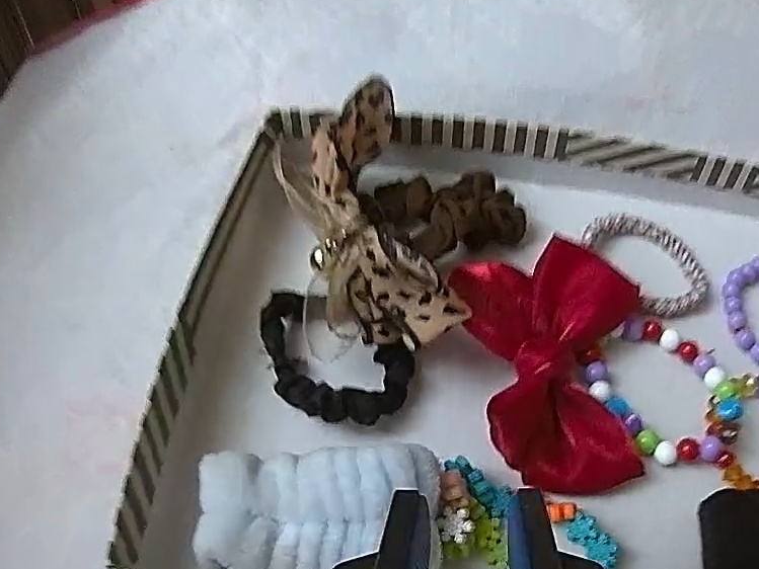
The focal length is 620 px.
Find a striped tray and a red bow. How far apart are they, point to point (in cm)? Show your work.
Striped tray: at (737, 210), depth ≈ 31.0 cm
Red bow: at (551, 429), depth ≈ 23.2 cm
Offset across the image ≈ 15.5 cm
Depth offset = 31.0 - 23.2 = 7.8 cm
Total distance = √(offset across the image² + depth offset²) = √(15.5² + 7.8²) = 17.4 cm
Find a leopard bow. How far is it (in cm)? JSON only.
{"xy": [388, 297], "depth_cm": 23.8}
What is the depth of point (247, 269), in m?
0.267
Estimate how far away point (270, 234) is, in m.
0.282
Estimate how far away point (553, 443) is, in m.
0.230
